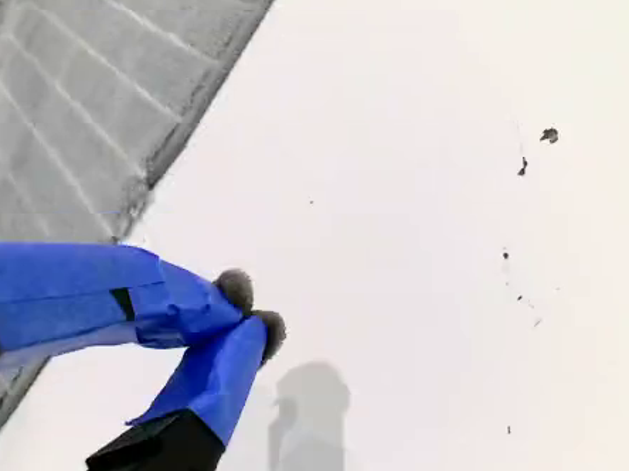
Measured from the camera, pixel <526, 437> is 5.2 in away.
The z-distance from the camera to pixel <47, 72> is 13.4 in.
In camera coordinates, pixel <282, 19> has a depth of 9.1 in.
